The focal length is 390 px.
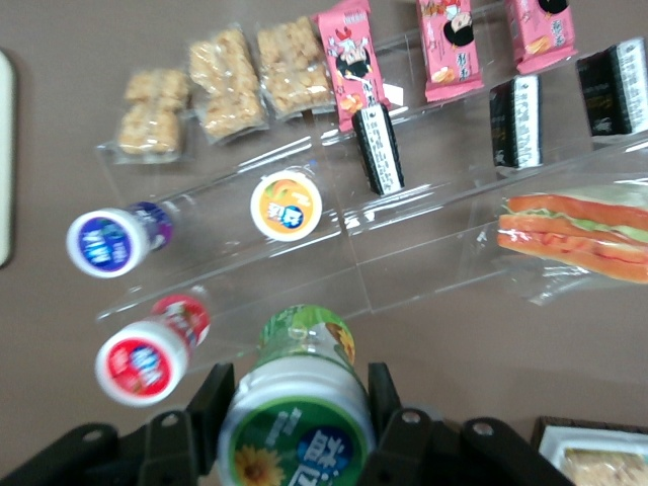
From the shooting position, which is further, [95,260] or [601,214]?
[95,260]

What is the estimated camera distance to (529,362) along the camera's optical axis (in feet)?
1.70

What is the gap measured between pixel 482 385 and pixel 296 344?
1.505ft

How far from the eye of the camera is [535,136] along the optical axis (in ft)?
1.05

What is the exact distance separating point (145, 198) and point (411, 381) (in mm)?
413

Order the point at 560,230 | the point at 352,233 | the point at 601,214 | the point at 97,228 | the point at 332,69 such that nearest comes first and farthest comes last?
1. the point at 601,214
2. the point at 560,230
3. the point at 97,228
4. the point at 332,69
5. the point at 352,233

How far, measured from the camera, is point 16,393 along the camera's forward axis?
1.696ft

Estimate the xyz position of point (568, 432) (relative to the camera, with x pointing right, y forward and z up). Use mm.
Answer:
(320, 514, -252)

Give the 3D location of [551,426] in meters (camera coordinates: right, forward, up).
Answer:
(0.301, 0.523, -0.248)

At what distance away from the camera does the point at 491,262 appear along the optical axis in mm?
491

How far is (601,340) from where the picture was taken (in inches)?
20.25

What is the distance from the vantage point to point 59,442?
0.319 feet

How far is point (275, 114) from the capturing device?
1.336 feet

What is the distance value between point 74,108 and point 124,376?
347 millimetres

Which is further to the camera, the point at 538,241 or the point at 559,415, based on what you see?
the point at 559,415

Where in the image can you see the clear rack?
(405, 254)

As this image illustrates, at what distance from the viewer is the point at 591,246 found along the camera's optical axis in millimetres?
258

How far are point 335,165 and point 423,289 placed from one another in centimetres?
19.1
